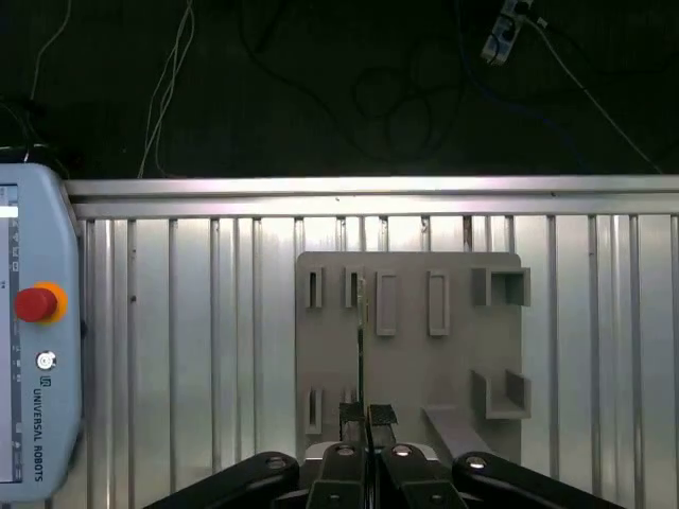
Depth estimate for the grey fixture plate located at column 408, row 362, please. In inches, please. Approximately 15.2 in
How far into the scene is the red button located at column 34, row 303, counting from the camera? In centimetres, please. Approximately 34.3 cm
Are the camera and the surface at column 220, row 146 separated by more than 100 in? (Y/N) N
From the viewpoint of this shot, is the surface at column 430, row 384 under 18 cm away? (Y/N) N
